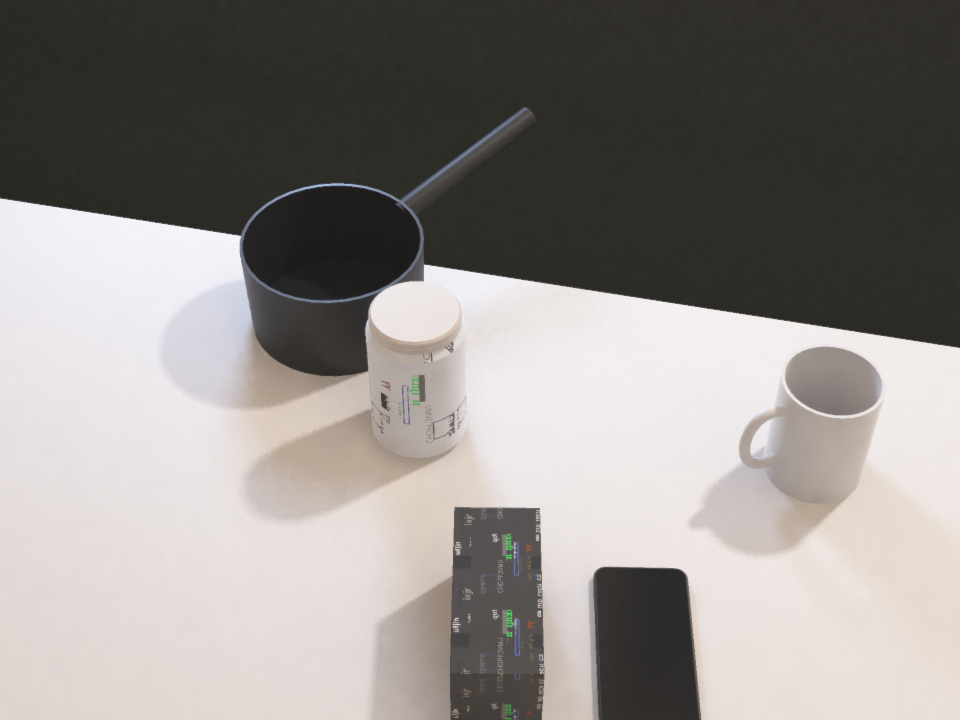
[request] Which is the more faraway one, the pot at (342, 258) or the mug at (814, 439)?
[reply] pot
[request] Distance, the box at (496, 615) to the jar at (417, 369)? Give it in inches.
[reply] 9.2
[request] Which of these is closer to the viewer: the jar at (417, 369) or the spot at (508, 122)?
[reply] jar at (417, 369)
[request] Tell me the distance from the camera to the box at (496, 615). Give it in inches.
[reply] 41.5
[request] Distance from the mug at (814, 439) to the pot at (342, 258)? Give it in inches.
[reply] 20.5
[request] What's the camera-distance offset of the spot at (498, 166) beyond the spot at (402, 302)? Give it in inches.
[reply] 20.7
